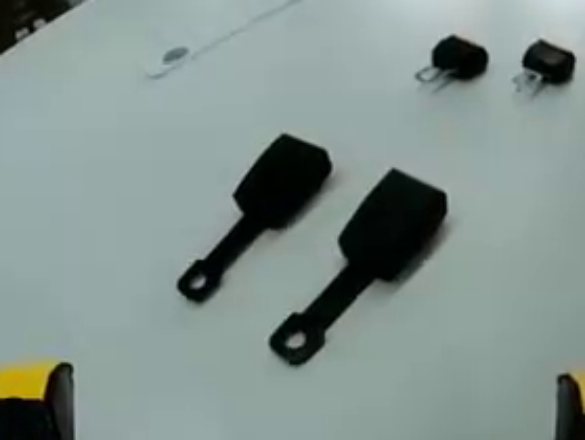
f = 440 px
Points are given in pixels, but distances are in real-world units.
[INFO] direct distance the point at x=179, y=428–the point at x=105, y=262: 6.7 inches
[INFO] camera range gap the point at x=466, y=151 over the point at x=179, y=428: 3.7 inches
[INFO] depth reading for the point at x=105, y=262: 14.8 inches
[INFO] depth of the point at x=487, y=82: 16.3 inches
